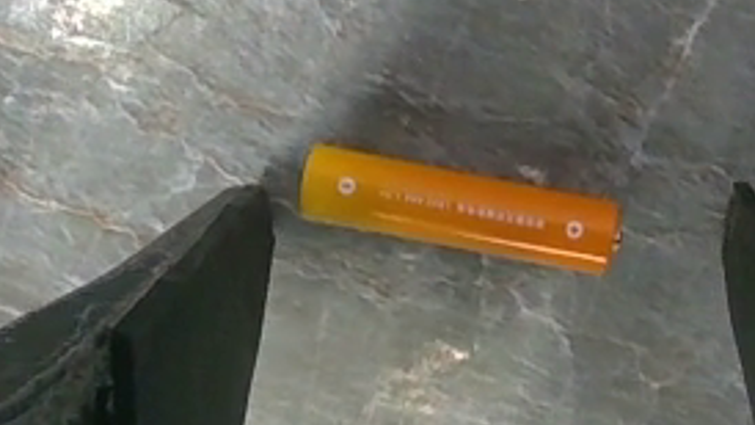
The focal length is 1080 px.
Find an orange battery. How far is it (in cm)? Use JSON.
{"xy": [356, 189], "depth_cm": 14.4}
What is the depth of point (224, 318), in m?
0.126
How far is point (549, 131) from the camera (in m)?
0.151
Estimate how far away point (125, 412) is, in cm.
9.2
